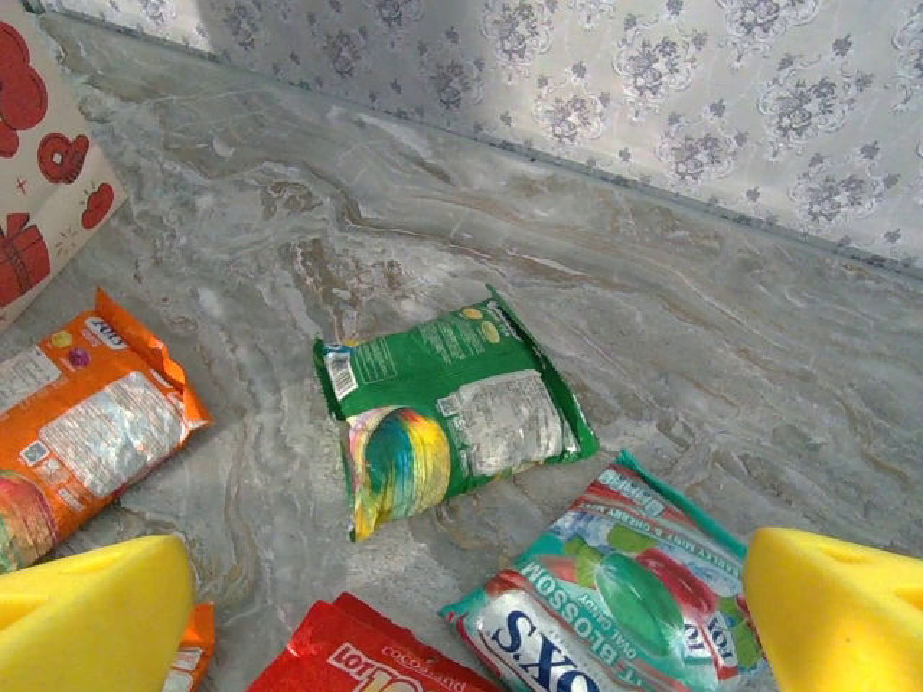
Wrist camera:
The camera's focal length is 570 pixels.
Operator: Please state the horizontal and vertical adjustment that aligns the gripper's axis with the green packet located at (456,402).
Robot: Left 0.4 centimetres and down 9.9 centimetres
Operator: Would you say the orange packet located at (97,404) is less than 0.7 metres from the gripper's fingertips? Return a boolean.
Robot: True
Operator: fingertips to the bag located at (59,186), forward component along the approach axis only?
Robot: 34.3 centimetres
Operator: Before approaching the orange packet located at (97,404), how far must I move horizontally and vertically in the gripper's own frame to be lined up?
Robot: Left 21.9 centimetres and down 10.2 centimetres
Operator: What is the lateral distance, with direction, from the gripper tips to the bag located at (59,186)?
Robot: Left 29.0 centimetres
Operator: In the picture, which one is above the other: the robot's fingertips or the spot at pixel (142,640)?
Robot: The robot's fingertips
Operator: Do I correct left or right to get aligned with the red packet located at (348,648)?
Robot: Left
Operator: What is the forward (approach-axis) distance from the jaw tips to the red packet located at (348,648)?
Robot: 10.6 centimetres
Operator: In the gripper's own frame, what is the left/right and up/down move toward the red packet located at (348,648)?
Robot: Left 5.4 centimetres and down 16.6 centimetres
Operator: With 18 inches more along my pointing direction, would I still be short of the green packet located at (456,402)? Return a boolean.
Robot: False
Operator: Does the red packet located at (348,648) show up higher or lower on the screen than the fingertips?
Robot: Lower
